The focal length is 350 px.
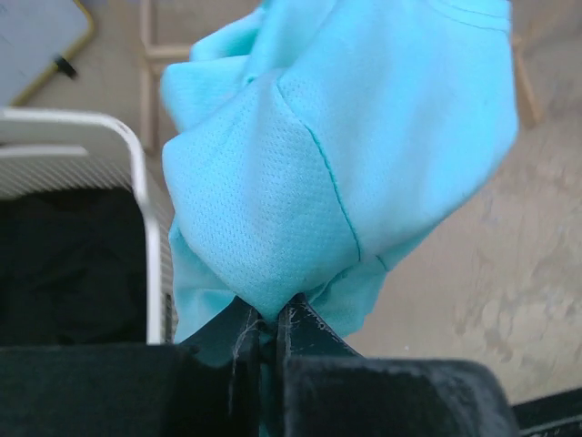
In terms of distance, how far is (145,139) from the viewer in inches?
19.36

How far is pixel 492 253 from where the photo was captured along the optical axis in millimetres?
509

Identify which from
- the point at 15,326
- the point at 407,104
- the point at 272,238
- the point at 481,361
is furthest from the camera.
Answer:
the point at 481,361

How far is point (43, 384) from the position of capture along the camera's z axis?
0.103 feet

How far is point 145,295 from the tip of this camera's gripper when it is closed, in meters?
0.26

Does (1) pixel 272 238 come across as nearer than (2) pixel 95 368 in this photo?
No

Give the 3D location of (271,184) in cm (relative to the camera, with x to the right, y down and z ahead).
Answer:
(-0.7, -1.1, 10.3)

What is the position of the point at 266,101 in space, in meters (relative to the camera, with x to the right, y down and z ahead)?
(-0.009, -0.036, 0.107)

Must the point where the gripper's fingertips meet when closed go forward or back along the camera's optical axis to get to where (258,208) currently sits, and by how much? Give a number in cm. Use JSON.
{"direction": "back", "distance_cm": 4.5}

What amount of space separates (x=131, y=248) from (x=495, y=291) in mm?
475

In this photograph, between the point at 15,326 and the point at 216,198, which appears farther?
the point at 15,326

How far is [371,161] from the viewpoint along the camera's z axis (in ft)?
0.37

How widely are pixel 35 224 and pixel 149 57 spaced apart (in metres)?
0.28

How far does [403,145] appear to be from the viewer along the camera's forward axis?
12.0 cm

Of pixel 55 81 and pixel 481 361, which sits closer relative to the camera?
pixel 481 361

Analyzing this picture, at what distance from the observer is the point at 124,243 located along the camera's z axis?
36.9cm

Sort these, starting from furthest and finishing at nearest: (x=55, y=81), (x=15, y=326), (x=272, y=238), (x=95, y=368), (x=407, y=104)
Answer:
(x=55, y=81) → (x=15, y=326) → (x=407, y=104) → (x=272, y=238) → (x=95, y=368)

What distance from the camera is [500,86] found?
13.9 centimetres

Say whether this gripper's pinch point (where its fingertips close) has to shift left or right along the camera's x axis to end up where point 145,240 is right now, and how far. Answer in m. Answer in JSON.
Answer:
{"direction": "left", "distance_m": 0.151}

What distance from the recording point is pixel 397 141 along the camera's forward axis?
119mm

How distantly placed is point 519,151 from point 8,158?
0.68 meters

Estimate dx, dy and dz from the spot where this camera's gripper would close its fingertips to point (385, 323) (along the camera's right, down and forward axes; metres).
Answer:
(0.127, 0.111, 0.322)

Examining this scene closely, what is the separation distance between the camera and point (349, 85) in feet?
0.37

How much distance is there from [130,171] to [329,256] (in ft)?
1.09

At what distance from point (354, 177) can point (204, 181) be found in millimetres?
46

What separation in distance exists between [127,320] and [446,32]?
354mm

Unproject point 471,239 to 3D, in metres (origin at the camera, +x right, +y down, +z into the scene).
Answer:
(0.256, 0.026, 0.512)
